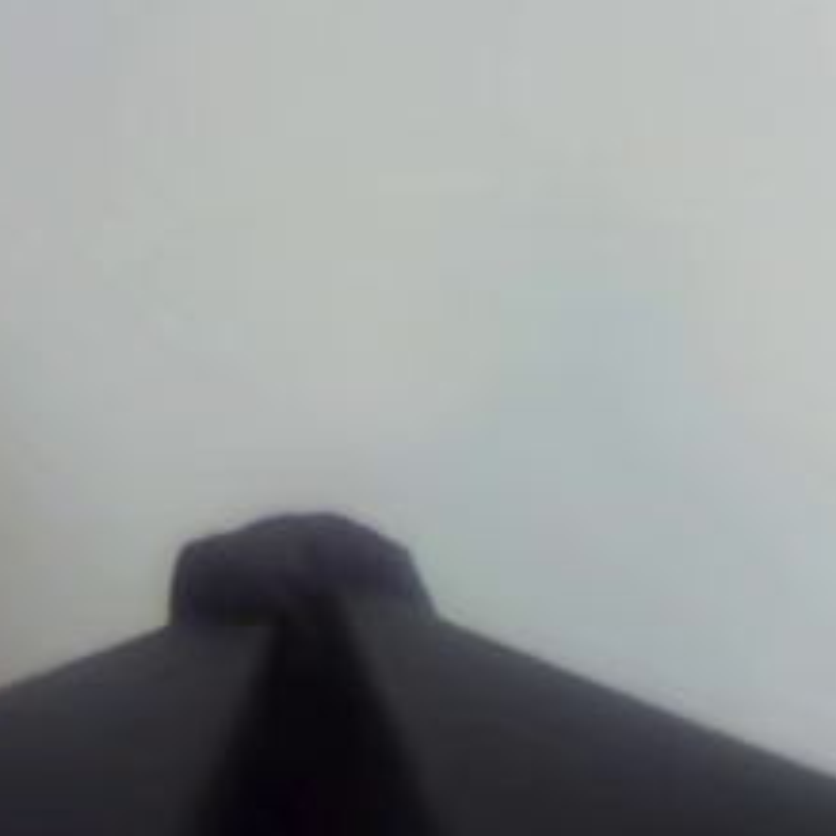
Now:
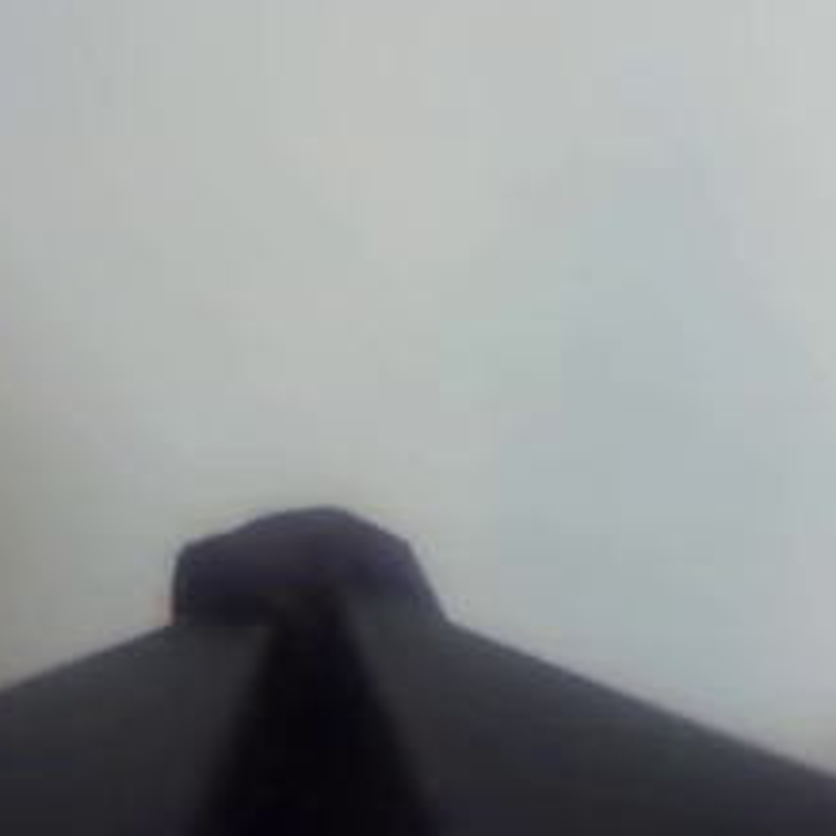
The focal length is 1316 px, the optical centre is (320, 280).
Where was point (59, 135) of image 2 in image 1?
[72, 133]
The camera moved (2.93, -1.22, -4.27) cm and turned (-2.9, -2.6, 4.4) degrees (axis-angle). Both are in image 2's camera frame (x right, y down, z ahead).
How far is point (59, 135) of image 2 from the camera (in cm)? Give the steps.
Match in image 1: (72, 133)
Lens distortion: small
Corrected for the turn = (72, 133) rotated by (2.9, 2.6, -4.4) degrees = (119, 84)
Parallax in x = 119 - 59 = 60 px
Pixels from centre = 119 - 320 = -201 px
Depth = (focal length * move right - pixels from centre * move ahead) / parallax = (1316 * 2.93 - (-201) * (-4.27)) / 60 = (3855.88 - 858.27) / 60 = 2997.61 / 60 = 50.0 cm
